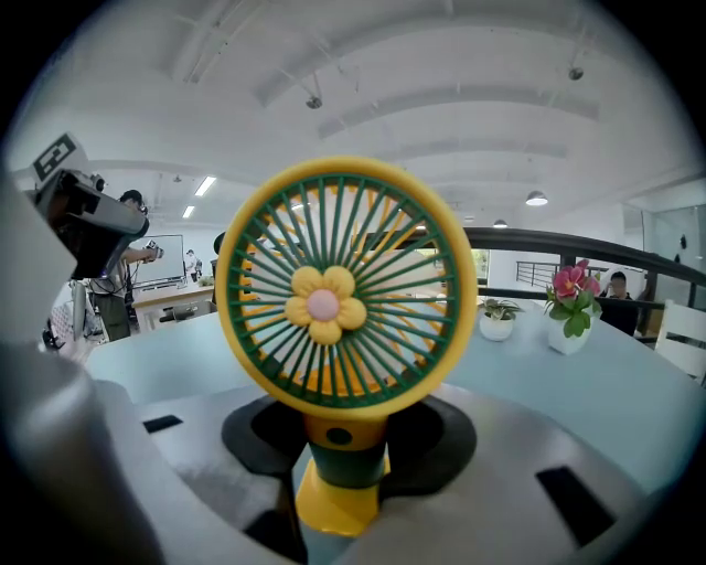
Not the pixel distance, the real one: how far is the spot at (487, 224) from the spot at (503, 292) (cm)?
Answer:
roughly 614.9 centimetres
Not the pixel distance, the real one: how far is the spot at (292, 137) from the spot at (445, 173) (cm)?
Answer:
roughly 399.4 centimetres
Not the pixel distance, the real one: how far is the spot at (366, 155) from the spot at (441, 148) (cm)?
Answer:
roughly 180.3 centimetres
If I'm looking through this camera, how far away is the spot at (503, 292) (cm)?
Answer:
roughly 50.8 centimetres
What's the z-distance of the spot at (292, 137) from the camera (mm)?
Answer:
roughly 2474 millimetres
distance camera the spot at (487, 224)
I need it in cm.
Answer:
roughly 459.8 centimetres
